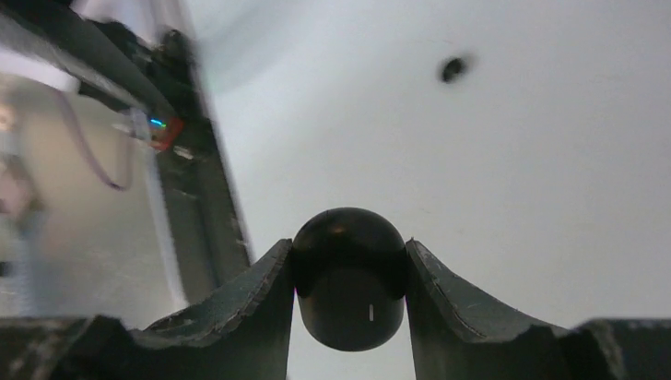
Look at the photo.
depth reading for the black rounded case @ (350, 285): 128 millimetres.
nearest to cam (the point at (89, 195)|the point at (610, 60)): The point at (610, 60).
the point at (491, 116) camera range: 379 millimetres.
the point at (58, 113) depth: 713 millimetres.
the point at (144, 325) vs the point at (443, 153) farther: The point at (144, 325).
